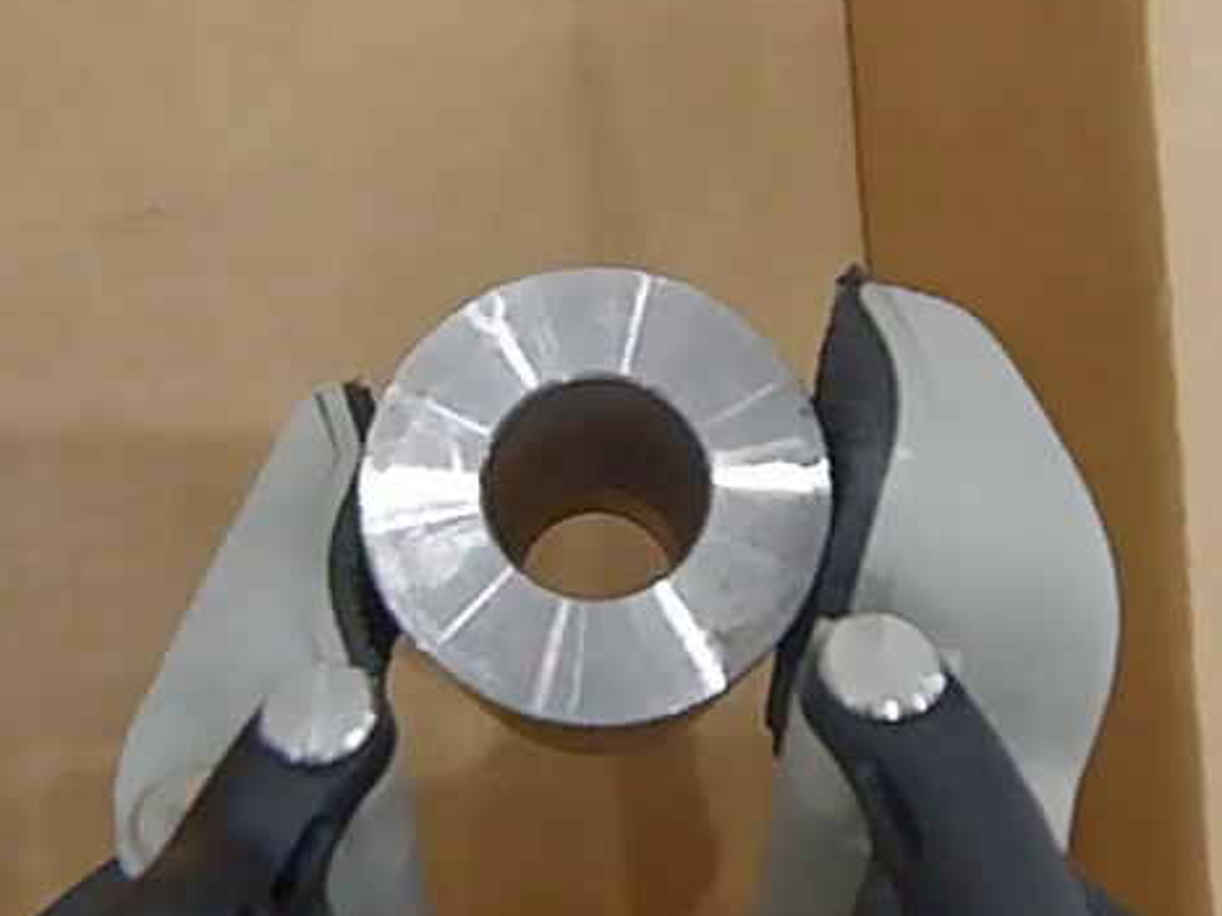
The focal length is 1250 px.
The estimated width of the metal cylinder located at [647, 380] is 39 millimetres.
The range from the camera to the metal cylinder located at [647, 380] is 108 millimetres.
